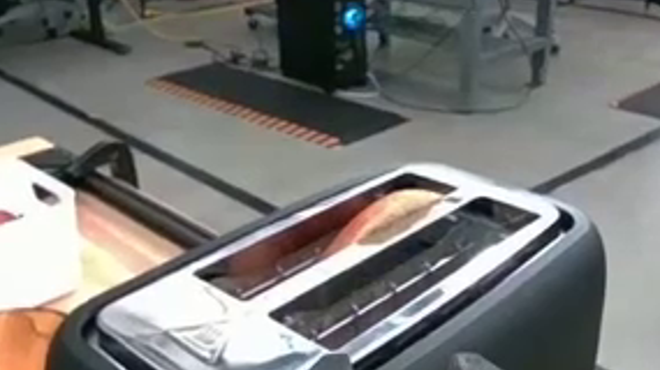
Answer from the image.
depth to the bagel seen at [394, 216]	0.35 meters
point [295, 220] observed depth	0.35 meters
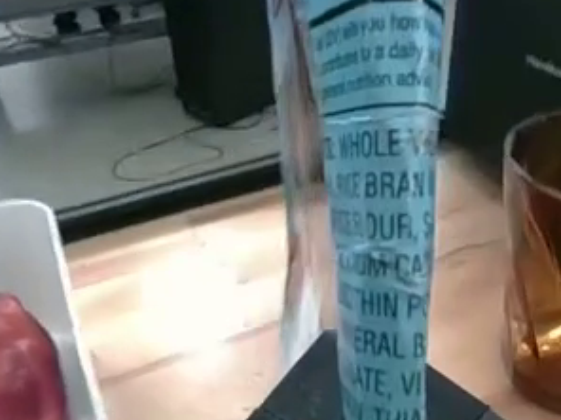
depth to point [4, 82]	3.12 meters
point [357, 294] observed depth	0.07 meters
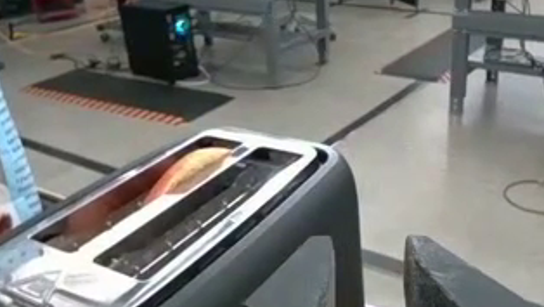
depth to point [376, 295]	1.68 meters
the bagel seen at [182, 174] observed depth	0.34 meters
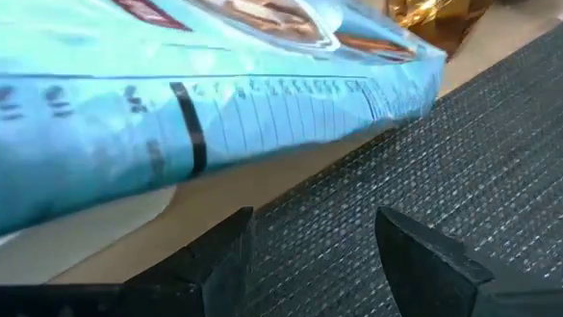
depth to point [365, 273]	0.15 meters
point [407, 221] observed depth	0.09 meters
